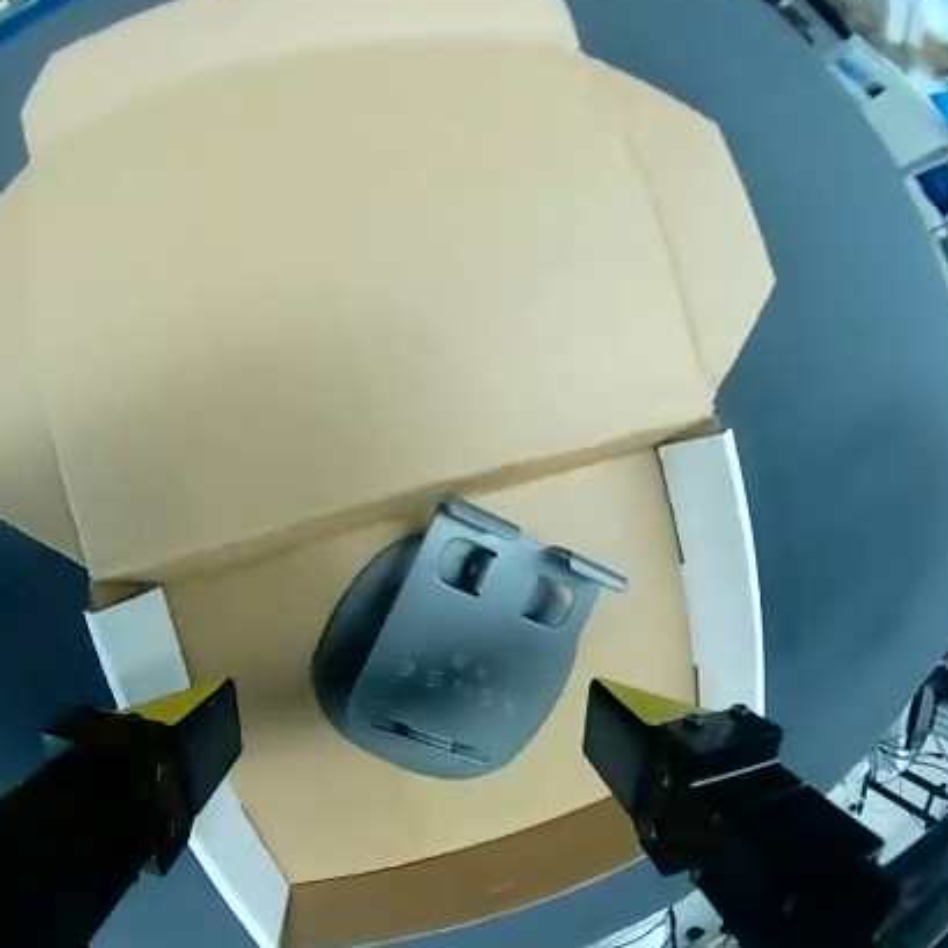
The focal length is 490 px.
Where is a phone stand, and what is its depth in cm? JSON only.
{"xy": [448, 652], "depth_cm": 14.5}
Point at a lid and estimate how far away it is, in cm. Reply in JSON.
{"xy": [344, 272], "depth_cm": 11.2}
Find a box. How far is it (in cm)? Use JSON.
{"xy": [705, 562], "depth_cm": 16.2}
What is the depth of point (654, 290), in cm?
12.1
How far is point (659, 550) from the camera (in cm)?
17.3
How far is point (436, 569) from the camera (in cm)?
14.3
